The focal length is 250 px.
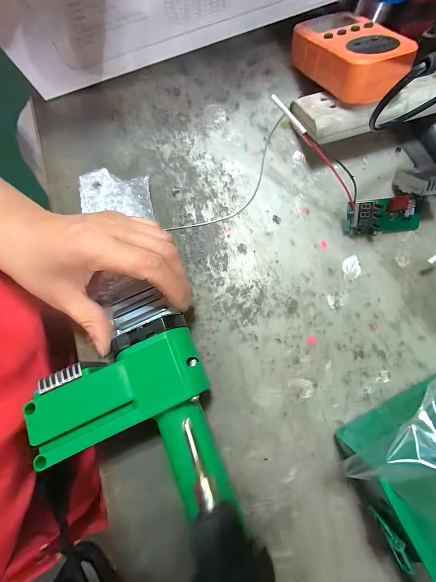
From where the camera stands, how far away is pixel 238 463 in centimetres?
20.8

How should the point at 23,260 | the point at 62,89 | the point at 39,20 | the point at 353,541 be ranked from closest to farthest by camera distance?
the point at 23,260 → the point at 353,541 → the point at 39,20 → the point at 62,89

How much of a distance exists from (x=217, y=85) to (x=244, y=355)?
29.9 centimetres

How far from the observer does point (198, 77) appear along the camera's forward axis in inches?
11.09

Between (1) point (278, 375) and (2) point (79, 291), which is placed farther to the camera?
(1) point (278, 375)

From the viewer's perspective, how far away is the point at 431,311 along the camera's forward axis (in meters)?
0.23

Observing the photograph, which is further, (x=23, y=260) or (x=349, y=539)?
(x=349, y=539)

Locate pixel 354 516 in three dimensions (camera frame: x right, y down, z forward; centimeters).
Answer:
(10.9, 17.8, 19.8)

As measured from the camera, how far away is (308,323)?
229mm

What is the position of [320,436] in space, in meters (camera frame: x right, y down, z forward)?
(0.088, 0.122, 0.211)

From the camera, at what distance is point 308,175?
0.26 m

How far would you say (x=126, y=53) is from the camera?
0.26 meters

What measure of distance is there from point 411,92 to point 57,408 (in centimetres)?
39.6

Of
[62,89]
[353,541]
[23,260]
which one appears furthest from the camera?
[62,89]

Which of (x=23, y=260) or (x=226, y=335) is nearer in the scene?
(x=23, y=260)

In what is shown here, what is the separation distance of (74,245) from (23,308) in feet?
0.34

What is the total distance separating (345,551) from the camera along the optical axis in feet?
0.63

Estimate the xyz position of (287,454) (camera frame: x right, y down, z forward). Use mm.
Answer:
(59, 135, 209)

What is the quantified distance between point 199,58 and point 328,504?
45.5cm

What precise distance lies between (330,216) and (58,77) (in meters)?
0.31

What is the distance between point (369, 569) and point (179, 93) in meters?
0.47

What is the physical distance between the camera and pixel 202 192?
257 millimetres

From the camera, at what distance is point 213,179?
0.26 metres
